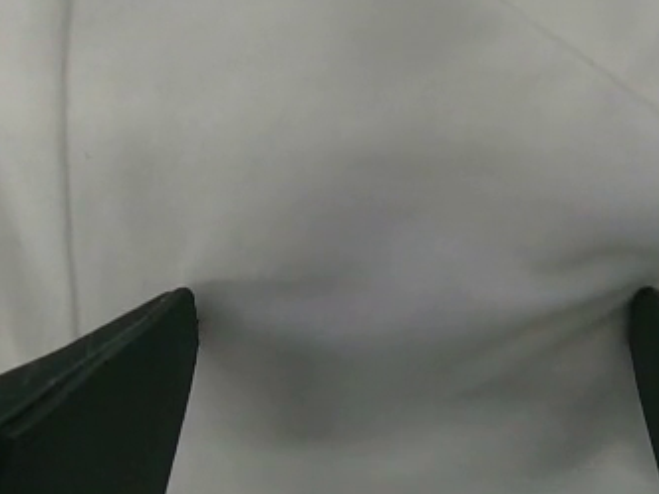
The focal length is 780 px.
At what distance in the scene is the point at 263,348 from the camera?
165 mm

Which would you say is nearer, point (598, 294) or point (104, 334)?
point (104, 334)

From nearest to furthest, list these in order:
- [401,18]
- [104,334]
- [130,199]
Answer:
[104,334], [401,18], [130,199]

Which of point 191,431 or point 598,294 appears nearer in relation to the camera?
point 598,294

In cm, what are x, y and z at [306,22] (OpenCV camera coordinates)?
(-0.4, -4.2, 14.6)

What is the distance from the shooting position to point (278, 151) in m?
0.15

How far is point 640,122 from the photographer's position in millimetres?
138

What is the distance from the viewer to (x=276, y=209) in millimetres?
157

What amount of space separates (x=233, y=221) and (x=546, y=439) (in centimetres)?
7.8

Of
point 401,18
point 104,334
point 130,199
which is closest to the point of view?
point 104,334

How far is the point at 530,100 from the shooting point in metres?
0.14

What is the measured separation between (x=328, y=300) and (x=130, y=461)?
0.176 feet

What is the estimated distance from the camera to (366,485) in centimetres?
16.9

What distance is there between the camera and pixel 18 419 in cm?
9.0

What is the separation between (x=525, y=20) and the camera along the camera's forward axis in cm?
13.7

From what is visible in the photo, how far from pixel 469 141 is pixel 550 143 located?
0.050 ft

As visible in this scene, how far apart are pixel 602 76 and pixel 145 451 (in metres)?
0.10

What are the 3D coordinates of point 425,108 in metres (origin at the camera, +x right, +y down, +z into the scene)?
(0.018, -0.026, 0.145)

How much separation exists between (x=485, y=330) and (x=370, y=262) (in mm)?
27

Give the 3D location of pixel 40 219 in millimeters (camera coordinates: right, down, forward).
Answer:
(-59, -6, 167)

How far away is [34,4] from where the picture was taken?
0.510 feet

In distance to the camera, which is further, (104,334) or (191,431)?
(191,431)

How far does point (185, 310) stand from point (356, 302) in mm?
34
